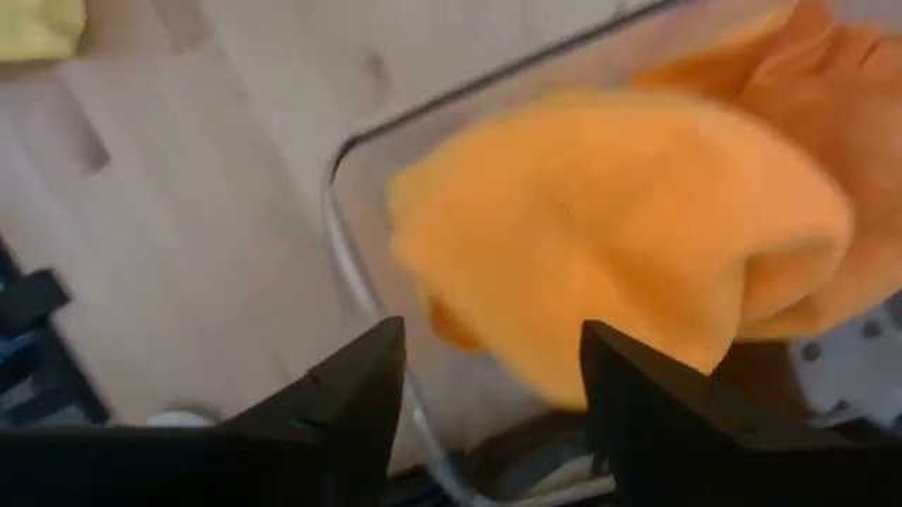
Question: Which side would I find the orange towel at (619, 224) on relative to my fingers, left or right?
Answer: Right.

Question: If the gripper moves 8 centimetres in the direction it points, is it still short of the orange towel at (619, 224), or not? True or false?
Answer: False.

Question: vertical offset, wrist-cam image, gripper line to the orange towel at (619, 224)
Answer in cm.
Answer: Up by 1.3 centimetres.

